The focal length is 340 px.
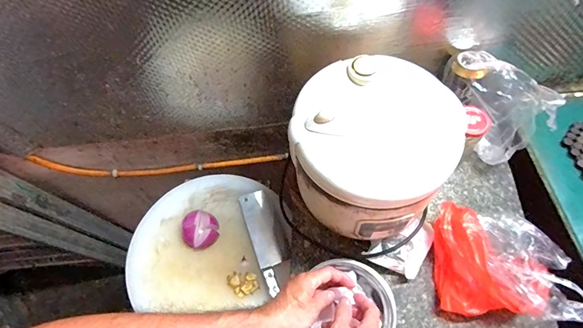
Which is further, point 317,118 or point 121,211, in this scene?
point 121,211

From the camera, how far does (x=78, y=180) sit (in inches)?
38.31

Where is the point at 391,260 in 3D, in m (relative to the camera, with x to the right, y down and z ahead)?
(0.177, 0.170, 0.596)

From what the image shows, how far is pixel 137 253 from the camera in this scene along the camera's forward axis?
70.3cm

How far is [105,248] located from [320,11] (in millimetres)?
1085

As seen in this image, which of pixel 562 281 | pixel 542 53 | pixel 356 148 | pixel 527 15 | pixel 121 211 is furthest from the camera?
pixel 121 211

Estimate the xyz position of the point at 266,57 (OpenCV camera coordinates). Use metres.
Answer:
(-0.046, -0.196, 0.624)

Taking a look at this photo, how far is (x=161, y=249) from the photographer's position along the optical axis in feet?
2.332

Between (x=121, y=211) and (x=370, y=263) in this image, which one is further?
(x=121, y=211)

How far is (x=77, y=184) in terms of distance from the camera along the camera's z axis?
978 mm

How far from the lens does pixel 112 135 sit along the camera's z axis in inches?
30.68

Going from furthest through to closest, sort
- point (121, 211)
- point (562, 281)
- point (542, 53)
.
1. point (121, 211)
2. point (542, 53)
3. point (562, 281)

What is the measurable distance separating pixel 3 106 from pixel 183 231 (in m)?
0.426

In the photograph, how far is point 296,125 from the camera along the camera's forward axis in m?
0.506

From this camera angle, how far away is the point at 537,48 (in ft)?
2.209

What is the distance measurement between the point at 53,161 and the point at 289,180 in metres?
0.608

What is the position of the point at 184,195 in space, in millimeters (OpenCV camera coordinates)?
(-245, 73, 777)

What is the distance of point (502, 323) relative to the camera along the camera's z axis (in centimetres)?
56.7

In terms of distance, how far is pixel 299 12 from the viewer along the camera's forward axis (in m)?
0.547

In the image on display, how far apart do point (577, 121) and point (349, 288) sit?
64.9cm

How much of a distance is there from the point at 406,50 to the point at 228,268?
1.841 ft

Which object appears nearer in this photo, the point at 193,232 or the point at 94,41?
the point at 94,41

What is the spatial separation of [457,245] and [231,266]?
1.428 feet
